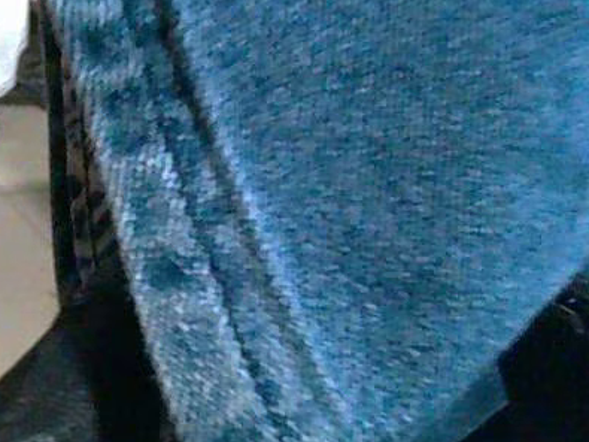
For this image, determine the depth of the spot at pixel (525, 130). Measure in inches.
3.0 in

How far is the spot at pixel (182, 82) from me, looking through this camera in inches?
2.7 in

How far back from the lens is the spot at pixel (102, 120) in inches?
2.6 in

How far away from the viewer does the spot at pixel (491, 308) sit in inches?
2.9 in

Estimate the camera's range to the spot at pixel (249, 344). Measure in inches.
2.6 in

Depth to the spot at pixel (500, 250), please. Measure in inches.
2.9 in

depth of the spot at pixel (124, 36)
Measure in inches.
2.7 in

